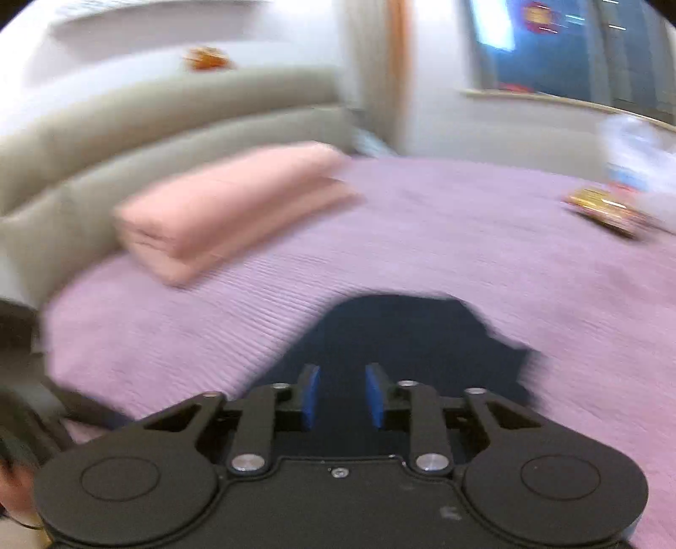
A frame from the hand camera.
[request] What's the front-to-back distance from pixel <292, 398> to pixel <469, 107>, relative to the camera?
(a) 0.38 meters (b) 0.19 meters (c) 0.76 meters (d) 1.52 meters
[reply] d
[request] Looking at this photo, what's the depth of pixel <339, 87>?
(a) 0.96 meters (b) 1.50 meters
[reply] b
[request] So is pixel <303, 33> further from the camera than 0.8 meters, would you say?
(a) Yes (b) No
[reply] a
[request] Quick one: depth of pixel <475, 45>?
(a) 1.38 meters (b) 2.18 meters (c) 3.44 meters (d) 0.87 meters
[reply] a
